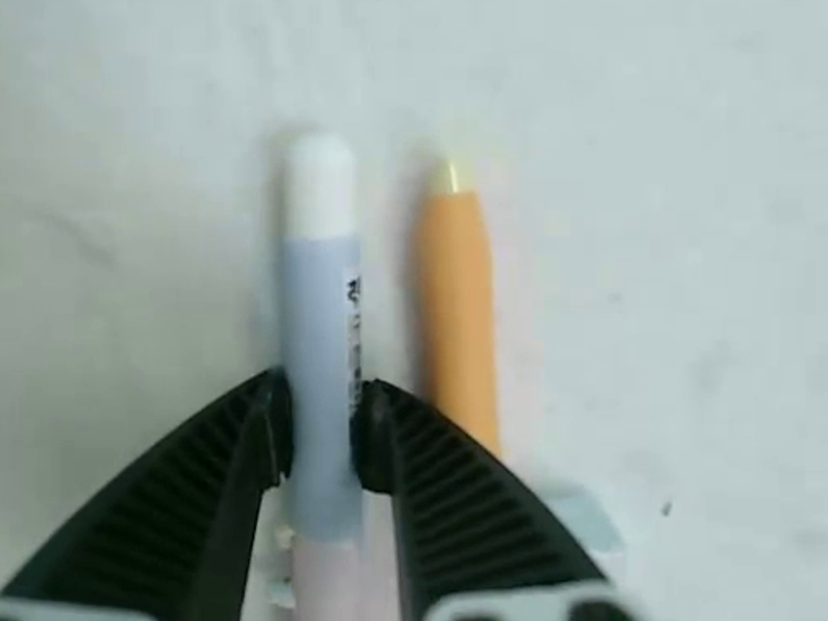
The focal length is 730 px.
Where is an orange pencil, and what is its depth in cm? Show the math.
Pixel: (460, 321)
Edge pixels: (423, 312), (493, 307)
Span in pixels = sqrt((493 - 423)^2 + (312 - 307)^2) = 70 px
Actual span ≈ 1.2 cm
Depth = focal length * actual span / span in pixels = 730 * 1.2 / 70 = 12.5 cm
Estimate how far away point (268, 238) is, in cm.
13.3
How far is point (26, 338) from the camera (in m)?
0.14
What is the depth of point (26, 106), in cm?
12.9
